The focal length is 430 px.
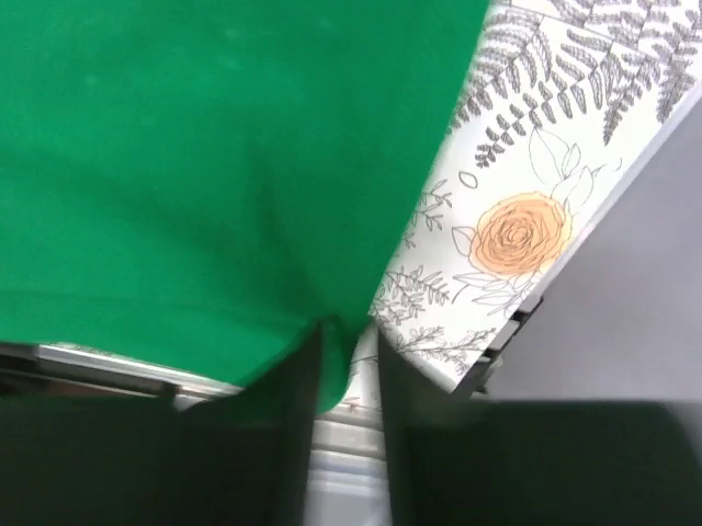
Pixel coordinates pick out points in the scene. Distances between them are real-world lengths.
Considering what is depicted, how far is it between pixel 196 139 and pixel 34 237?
2.61 inches

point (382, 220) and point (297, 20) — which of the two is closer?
point (297, 20)

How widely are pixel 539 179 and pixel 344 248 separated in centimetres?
7.7

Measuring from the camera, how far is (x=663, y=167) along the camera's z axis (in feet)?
0.524

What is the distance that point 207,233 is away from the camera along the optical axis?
148 mm

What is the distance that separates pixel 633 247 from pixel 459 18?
120mm

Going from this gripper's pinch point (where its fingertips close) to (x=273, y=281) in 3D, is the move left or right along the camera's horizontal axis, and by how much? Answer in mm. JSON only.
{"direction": "left", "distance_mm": 28}

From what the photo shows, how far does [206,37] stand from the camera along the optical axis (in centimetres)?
11.7

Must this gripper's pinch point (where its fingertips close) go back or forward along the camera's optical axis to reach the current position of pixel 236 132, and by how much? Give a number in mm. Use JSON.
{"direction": "back", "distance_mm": 18}

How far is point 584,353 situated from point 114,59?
22.9cm

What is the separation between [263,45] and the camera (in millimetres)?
119

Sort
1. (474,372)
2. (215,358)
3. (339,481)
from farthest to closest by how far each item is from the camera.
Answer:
(339,481), (474,372), (215,358)

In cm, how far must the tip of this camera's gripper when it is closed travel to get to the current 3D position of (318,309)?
2.4

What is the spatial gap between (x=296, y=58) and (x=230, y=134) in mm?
30

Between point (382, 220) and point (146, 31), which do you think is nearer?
point (146, 31)

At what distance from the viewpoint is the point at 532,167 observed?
0.157 metres

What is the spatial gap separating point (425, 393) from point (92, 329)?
0.150 meters

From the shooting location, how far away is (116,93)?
12.2cm

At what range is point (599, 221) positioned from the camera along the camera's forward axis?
0.566ft

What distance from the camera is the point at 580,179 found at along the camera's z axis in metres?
0.161

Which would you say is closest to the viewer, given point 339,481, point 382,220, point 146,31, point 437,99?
point 146,31

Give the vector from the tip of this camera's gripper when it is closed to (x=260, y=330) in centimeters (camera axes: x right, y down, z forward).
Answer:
(-3.5, 0.6, 2.1)

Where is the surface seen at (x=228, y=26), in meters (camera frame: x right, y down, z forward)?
(-0.033, -0.065, 0.116)

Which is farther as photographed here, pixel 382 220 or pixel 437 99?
pixel 382 220

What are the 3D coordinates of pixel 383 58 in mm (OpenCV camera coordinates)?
(9, -62, 126)

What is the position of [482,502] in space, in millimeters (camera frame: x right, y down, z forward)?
(13, 23, 42)

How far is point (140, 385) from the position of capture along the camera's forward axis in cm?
21.7
